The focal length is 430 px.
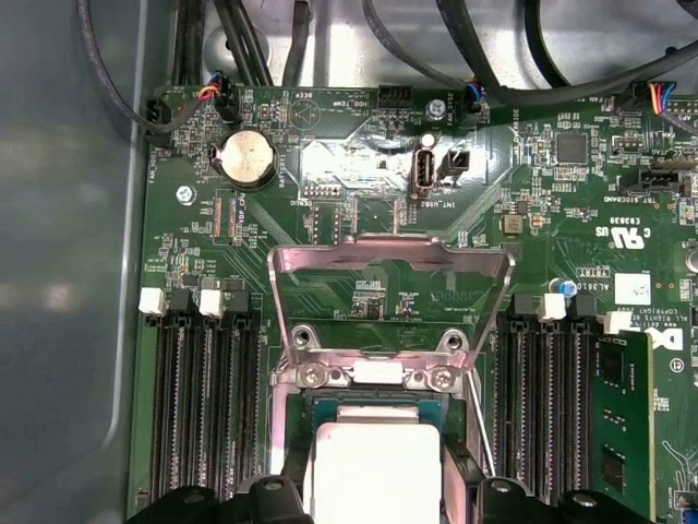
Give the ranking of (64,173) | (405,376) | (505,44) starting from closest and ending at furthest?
(64,173)
(405,376)
(505,44)

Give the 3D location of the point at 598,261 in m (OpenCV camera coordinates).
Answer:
(0.093, -0.002, 0.160)

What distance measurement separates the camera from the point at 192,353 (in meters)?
0.157

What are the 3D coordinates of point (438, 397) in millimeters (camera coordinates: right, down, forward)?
(32, 47, 154)

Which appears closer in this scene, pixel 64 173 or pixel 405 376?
pixel 64 173

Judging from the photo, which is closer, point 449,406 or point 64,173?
point 64,173

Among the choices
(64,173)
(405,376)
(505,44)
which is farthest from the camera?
(505,44)

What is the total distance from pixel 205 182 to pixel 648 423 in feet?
0.549

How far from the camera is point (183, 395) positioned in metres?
0.157

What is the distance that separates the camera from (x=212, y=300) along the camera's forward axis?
5.65 inches

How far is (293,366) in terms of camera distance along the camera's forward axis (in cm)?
15.7

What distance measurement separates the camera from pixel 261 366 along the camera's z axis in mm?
159

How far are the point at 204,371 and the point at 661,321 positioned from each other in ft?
0.556

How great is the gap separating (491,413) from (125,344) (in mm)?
135

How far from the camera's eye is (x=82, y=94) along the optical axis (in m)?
0.130

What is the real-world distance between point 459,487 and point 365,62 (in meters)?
0.162

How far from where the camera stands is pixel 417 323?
16.0 centimetres

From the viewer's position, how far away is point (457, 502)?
12.2 cm

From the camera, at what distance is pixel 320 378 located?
0.154 meters

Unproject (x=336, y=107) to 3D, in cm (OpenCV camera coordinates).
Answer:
(-0.5, -6.2, 16.6)

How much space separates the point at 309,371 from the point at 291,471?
0.039 meters

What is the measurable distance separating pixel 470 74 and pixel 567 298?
10.0cm

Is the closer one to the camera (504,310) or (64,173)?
(64,173)
